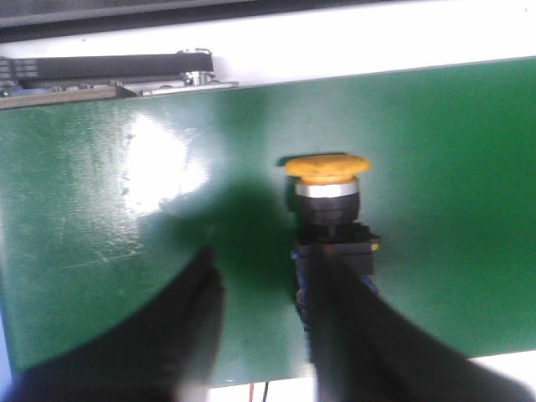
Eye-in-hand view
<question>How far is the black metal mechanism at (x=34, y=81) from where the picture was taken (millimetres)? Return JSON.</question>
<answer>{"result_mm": 202}</answer>
